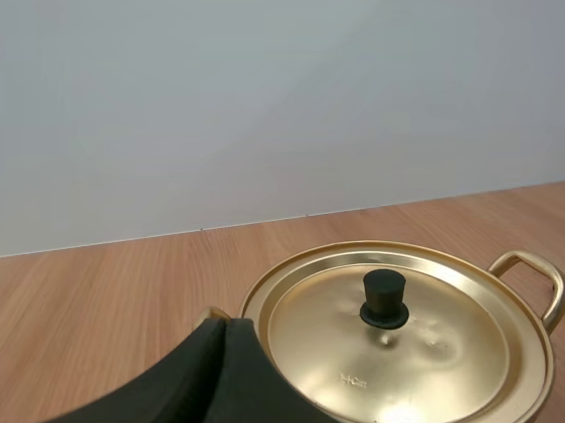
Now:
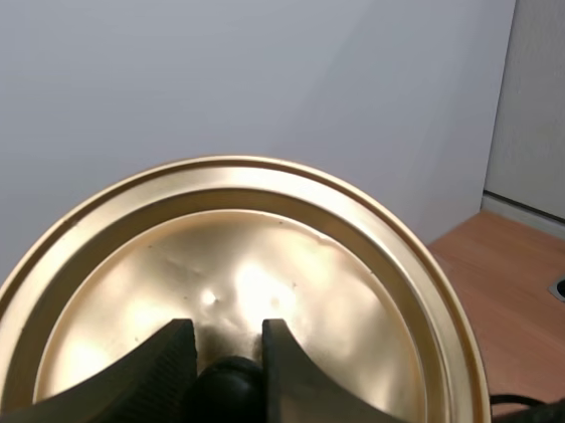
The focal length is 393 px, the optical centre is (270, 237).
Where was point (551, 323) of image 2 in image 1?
out of view
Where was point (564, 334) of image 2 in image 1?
out of view
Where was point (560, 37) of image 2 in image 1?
out of view
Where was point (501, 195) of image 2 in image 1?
out of view
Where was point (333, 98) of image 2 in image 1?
out of view
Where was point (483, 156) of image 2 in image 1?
out of view
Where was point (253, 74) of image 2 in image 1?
out of view
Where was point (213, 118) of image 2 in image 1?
out of view
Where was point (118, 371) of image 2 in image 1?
on the gripper
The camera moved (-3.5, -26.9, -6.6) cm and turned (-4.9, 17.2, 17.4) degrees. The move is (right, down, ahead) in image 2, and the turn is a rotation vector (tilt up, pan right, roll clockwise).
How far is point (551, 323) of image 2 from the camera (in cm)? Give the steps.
Match in image 1: out of view, so can't triangulate
Depth by eye ≈ 54.8 cm
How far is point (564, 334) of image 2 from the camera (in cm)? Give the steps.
Match in image 1: out of view, so can't triangulate
Depth by eye ≈ 53.2 cm
